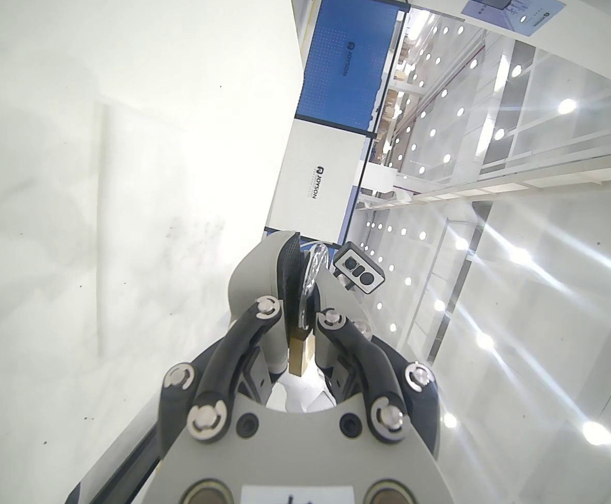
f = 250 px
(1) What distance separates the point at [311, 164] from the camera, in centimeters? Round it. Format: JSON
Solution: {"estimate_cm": 297}
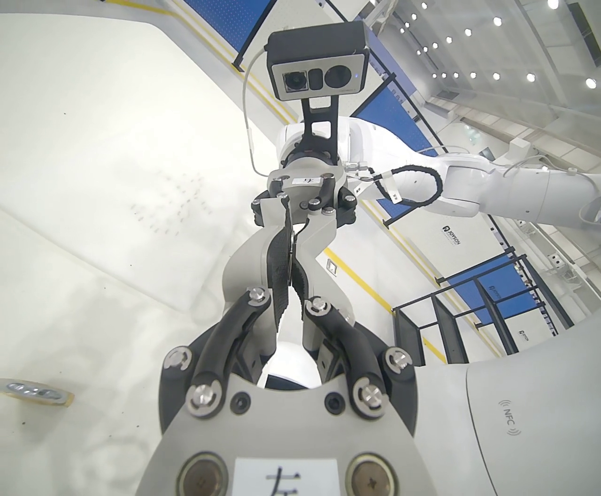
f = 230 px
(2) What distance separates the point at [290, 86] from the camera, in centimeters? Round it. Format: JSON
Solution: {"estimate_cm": 15}
